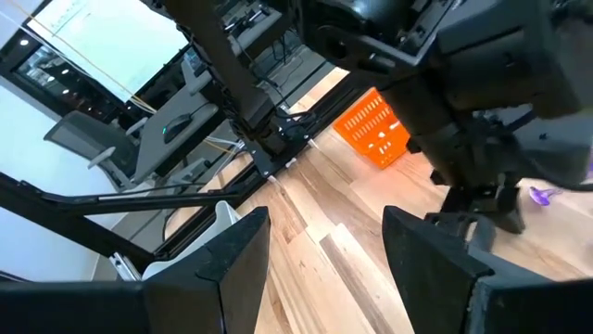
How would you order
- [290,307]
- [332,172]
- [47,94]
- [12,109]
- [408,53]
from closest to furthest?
[408,53]
[290,307]
[332,172]
[12,109]
[47,94]

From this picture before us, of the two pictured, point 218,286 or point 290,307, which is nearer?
point 218,286

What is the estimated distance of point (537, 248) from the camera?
274mm

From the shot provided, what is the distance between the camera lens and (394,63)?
0.622 ft

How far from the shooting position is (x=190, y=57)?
115.2 centimetres

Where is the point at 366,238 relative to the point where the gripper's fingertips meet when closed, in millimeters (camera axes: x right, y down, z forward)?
(73, 75, 280)

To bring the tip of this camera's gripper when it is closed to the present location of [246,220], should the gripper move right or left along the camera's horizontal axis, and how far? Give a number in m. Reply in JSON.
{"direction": "left", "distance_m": 0.027}

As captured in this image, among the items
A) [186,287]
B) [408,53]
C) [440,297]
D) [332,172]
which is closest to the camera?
[186,287]

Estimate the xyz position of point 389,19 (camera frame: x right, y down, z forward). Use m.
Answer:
(0.056, -0.095, 0.192)

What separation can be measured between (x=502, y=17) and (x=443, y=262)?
143mm

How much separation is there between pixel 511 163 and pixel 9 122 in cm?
358.4

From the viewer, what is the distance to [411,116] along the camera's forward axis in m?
0.22

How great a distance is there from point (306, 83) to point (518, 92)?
2.79 m

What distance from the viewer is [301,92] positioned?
109.21 inches

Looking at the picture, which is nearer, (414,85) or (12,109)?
(414,85)

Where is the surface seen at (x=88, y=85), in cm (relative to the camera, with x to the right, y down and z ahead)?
(-215.4, -81.3, 298.9)

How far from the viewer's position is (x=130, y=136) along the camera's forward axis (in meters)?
2.84

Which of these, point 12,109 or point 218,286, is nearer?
point 218,286

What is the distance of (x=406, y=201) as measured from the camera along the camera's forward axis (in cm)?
39.0

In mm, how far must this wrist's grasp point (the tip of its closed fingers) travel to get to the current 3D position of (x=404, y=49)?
132

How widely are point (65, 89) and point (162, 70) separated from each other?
1.06 metres

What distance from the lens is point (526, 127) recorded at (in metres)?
0.21

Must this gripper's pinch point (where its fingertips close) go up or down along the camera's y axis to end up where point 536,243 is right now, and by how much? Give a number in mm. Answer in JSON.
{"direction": "down", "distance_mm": 53}

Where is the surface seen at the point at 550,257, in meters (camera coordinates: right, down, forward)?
(0.221, 0.081, 0.265)

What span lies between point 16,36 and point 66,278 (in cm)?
220.2

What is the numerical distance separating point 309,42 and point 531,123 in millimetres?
166

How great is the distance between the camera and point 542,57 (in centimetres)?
14.4
